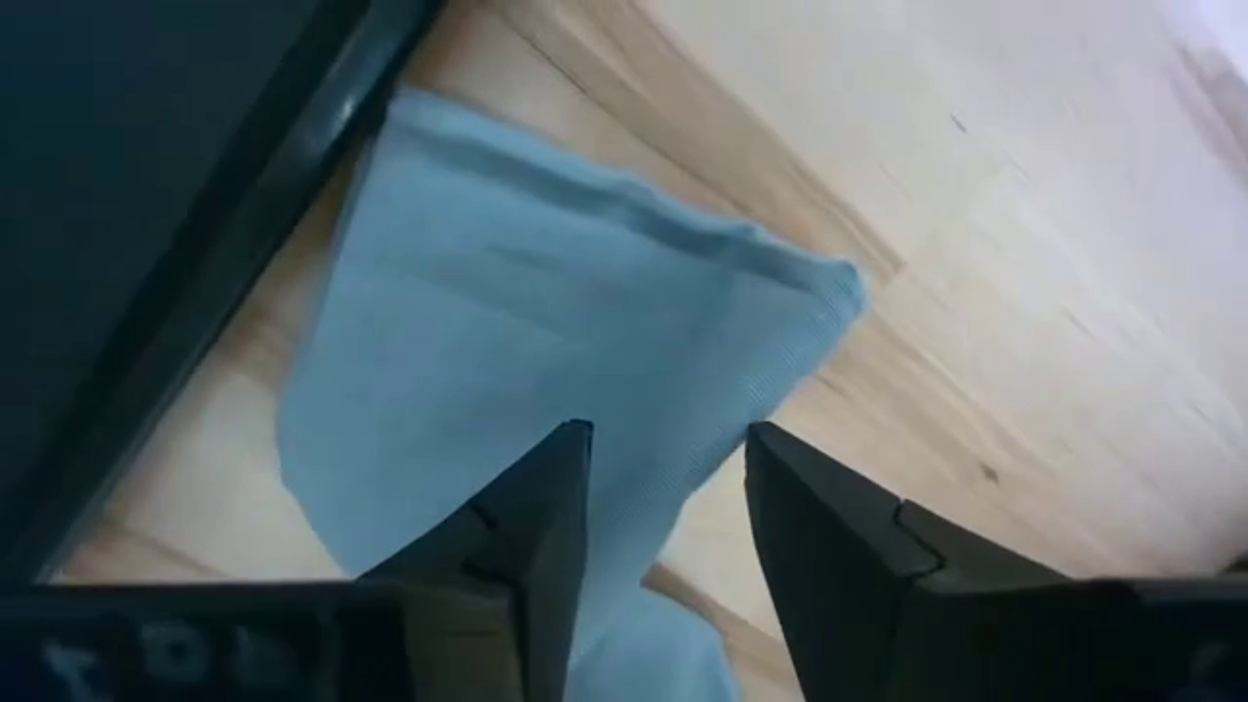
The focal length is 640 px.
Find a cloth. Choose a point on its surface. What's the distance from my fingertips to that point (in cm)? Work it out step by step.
Where the fingertips would meet: at (684, 460), depth ≈ 10.9 cm
Cloth: at (543, 301), depth ≈ 13.5 cm
Forward = object depth − fingertip depth = 13.5 − 10.9 = 2.6 cm
Right of the fingertips ≈ -2.7 cm
Down from the fingertips ≈ -2.9 cm
Total distance = √(forward² + right² + down²) = √(2.6² + (-2.7)² + (-2.9)²) = 4.7 cm
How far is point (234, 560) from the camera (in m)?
0.164
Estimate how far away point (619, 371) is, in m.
0.139
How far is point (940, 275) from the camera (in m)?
0.142
